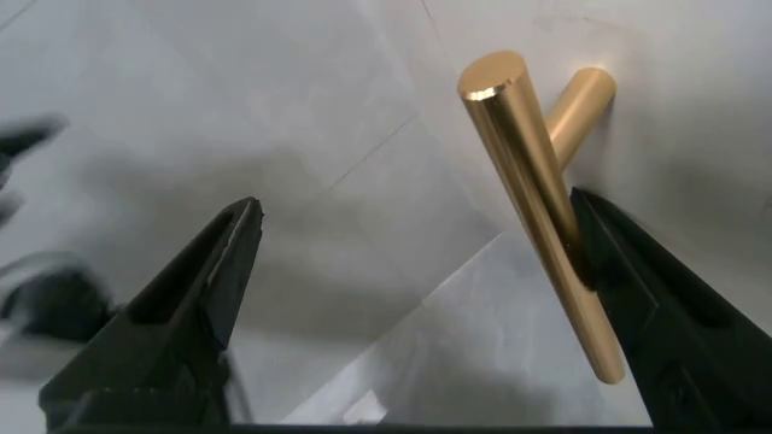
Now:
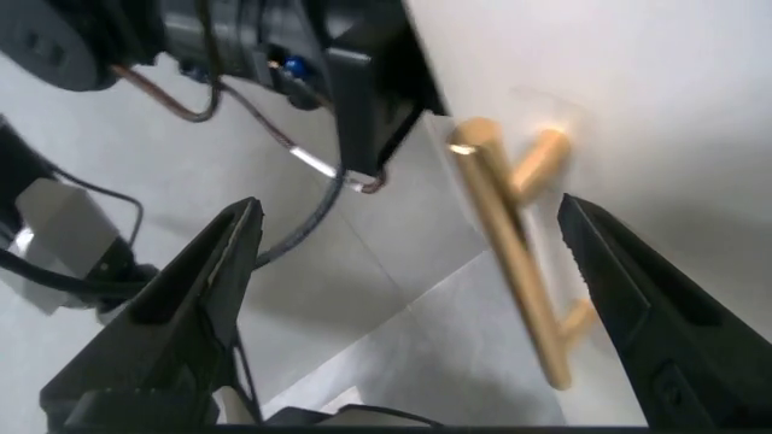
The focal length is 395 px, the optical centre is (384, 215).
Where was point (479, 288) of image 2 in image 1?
[496, 276]
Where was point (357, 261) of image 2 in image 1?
[366, 259]
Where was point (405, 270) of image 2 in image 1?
[418, 264]
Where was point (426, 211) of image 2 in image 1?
[434, 201]
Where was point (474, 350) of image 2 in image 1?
[497, 342]
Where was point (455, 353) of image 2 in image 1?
[477, 347]
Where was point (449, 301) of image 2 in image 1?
[466, 293]
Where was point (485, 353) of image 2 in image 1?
[509, 345]
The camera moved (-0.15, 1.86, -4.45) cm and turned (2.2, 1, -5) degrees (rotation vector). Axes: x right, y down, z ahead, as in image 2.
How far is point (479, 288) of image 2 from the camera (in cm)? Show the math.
In image 1: (496, 276)
Lens distortion: small
Corrected for the turn = (496, 276) rotated by (-2.2, -1, 5) degrees = (483, 301)
Shift in y = 301 - 288 = 13 px
Pixels from centre = 301 - 215 = 86 px
Depth = (focal length * move down - pixels from centre * move ahead) / shift = (395 * 1.86 - 86 * (-4.45)) / 13 = (734.7 - (-382.7)) / 13 = 1117.4 / 13 = 86.0 cm
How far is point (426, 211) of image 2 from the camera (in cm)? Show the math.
In image 1: (434, 201)
Lens distortion: small
Corrected for the turn = (434, 201) rotated by (-2.2, -1, 5) degrees = (427, 220)
Shift in y = 220 - 211 = 9 px, too small to triangulate
Estimated depth ≈ 82.0 cm
